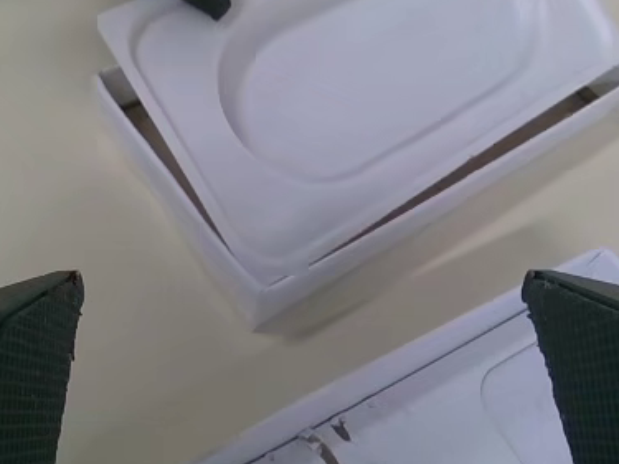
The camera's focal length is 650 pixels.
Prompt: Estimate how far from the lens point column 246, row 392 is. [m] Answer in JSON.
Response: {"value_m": 0.160}

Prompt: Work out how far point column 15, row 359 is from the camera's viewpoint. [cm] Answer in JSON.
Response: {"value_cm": 7.1}

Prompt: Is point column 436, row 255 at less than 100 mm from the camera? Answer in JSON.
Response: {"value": false}

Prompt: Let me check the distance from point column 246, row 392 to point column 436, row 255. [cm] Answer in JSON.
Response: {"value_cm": 6.9}

